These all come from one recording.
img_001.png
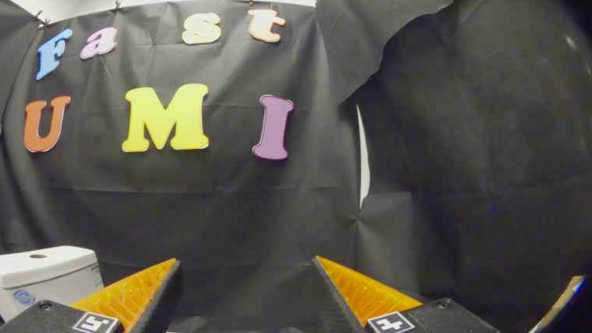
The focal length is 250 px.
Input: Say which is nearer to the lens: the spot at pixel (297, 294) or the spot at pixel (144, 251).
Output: spot at pixel (144, 251)
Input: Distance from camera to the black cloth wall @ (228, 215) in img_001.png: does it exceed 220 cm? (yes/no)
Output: no
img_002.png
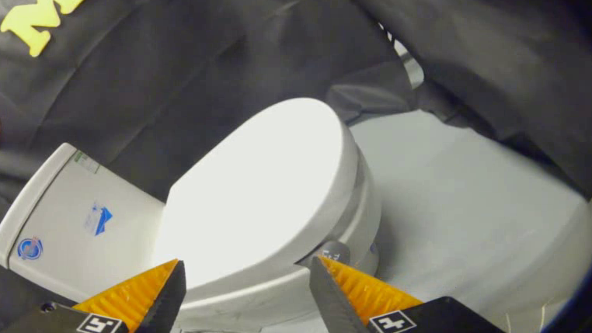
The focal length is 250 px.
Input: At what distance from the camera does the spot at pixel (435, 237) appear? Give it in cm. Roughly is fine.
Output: 55
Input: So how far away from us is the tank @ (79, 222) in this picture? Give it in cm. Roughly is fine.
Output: 35
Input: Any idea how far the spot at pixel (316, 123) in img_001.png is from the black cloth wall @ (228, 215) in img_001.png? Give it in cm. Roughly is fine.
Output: 61
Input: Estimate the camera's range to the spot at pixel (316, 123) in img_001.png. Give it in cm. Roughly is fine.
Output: 111
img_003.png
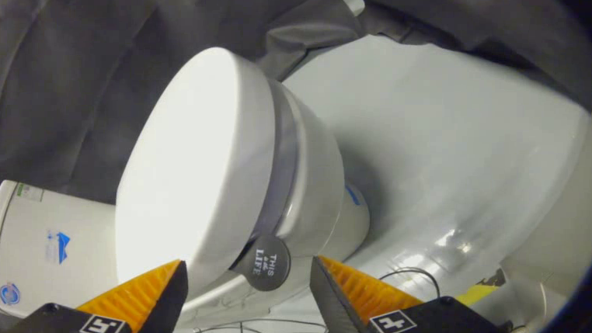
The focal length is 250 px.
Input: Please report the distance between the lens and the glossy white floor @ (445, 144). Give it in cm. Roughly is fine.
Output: 49
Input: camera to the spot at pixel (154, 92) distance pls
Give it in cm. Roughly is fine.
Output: 84
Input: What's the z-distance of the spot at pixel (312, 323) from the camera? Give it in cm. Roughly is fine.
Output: 50
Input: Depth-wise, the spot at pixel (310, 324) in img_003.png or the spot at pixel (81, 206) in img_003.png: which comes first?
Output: spot at pixel (81, 206) in img_003.png
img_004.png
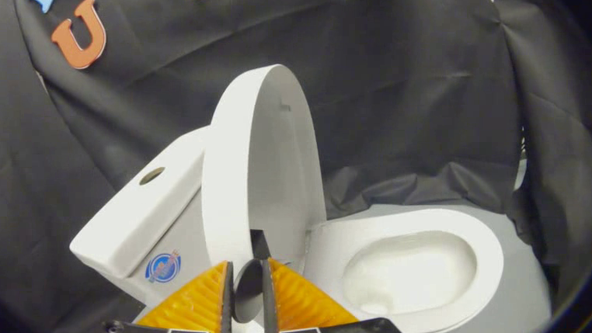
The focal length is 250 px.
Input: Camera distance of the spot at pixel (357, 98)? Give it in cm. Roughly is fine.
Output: 91
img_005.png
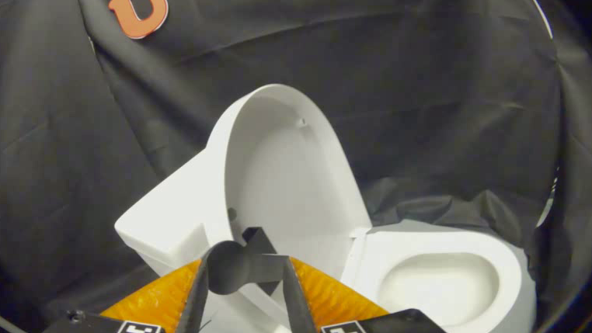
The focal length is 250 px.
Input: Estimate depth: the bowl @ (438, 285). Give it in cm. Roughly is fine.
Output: 41
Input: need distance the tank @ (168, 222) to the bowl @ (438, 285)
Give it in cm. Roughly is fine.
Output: 53
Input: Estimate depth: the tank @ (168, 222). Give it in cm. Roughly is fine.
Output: 22
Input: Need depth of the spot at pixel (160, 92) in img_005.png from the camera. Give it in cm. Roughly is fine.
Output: 92
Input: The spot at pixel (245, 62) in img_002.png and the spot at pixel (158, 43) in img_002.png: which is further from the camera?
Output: spot at pixel (245, 62) in img_002.png
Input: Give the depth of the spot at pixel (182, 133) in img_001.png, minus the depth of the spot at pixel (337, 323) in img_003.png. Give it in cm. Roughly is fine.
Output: 88
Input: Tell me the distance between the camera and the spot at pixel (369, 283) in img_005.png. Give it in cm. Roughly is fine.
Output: 41
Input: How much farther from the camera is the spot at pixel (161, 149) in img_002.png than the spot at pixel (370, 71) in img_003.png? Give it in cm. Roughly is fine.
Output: 33
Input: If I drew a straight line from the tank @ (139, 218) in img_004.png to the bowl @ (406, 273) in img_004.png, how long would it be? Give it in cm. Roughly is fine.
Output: 50
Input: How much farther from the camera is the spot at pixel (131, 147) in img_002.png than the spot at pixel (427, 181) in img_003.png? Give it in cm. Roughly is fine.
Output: 43
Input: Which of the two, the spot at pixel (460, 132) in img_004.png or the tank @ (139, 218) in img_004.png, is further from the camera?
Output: spot at pixel (460, 132) in img_004.png
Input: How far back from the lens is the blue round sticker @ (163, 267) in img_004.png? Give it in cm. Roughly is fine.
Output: 24
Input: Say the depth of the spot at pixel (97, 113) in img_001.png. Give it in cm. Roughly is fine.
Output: 87
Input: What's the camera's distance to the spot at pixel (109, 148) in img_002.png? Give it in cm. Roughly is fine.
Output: 88
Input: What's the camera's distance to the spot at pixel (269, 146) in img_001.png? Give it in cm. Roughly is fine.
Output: 106
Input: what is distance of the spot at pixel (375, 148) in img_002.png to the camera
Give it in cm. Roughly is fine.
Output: 88
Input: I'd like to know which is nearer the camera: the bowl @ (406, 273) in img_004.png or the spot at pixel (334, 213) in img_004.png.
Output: bowl @ (406, 273) in img_004.png
